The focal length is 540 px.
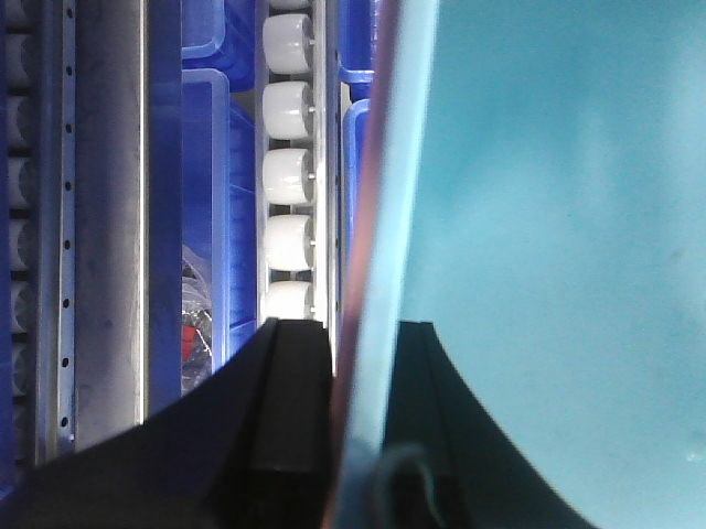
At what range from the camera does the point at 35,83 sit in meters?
0.290

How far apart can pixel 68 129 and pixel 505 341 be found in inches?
9.53

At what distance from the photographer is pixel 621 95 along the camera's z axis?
0.168 metres

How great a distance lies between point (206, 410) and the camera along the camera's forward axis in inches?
3.10

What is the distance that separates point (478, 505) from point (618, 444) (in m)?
0.130

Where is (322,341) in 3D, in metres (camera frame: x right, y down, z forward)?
(-0.004, 0.020, 0.108)

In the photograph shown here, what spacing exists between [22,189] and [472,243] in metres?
0.248

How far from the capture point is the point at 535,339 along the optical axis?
0.548 ft

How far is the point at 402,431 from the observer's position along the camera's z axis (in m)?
0.077

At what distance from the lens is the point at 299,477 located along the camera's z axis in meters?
0.075

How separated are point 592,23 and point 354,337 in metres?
0.141

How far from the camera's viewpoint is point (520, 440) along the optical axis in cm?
17.2

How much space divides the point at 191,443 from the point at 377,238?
41mm

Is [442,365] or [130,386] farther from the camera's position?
[130,386]

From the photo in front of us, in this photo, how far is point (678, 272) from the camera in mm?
166

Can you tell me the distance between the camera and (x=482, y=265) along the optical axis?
169 mm

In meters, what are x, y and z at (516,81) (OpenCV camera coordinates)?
(0.055, -0.050, 0.171)

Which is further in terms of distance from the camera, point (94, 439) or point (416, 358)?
point (94, 439)

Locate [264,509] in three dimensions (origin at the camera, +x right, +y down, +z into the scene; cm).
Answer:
(-1.1, 3.7, 7.5)

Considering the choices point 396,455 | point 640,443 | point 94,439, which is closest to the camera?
point 396,455

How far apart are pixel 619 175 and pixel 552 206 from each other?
22mm

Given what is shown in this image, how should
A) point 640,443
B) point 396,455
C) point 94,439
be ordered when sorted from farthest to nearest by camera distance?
point 94,439
point 640,443
point 396,455

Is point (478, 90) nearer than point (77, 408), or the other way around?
point (478, 90)
